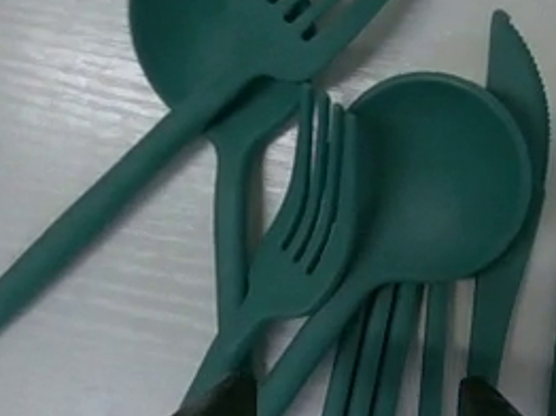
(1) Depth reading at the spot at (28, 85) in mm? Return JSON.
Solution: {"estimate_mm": 204}
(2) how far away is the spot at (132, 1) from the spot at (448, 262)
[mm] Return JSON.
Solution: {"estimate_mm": 84}
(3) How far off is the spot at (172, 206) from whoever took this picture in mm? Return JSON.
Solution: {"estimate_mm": 197}
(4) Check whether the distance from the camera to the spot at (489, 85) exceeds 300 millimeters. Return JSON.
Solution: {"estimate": false}
